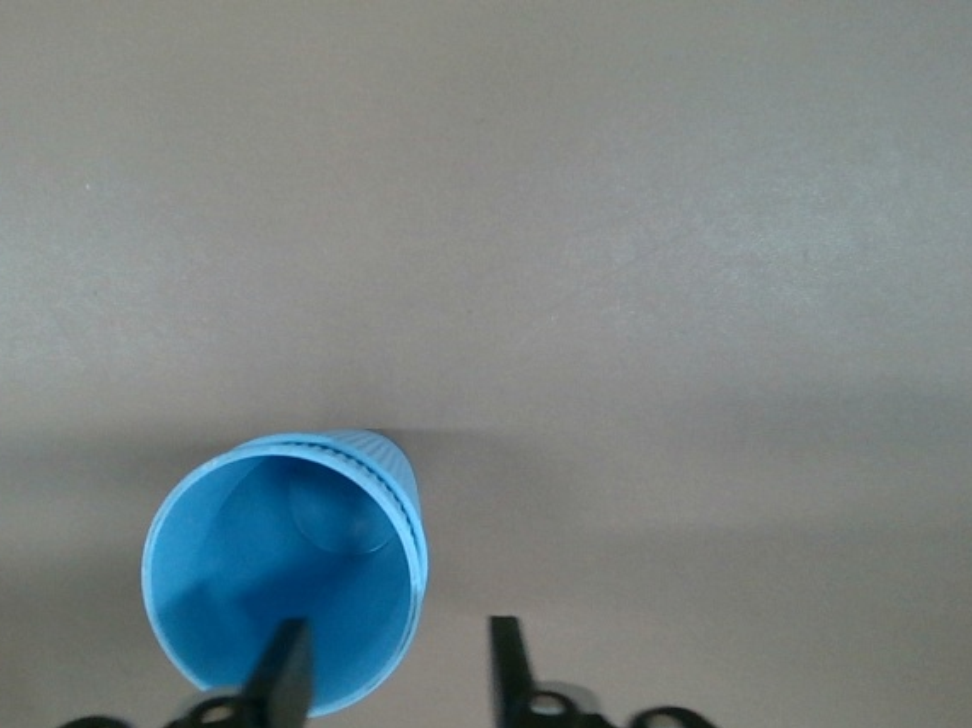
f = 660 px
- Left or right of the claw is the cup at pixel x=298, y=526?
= left
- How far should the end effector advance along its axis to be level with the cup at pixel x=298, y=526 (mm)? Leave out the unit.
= 144
